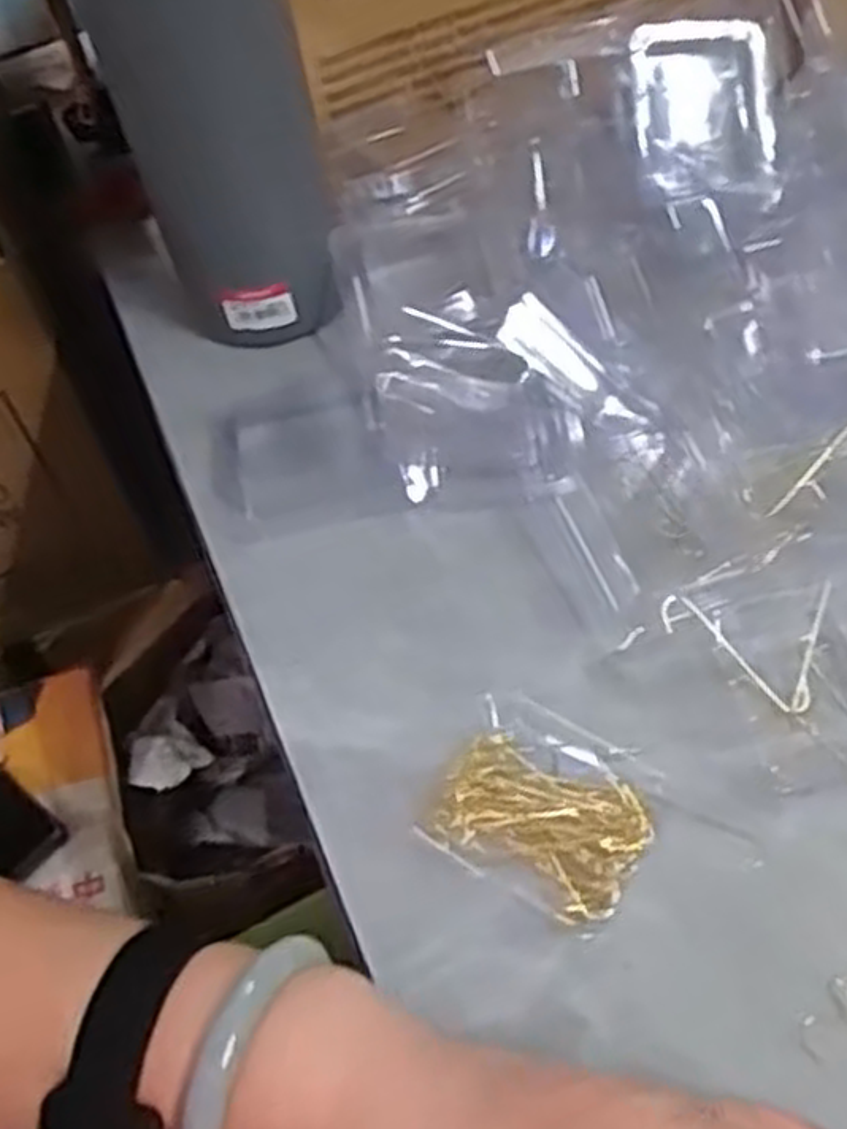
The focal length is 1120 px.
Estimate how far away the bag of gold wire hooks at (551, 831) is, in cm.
38.5
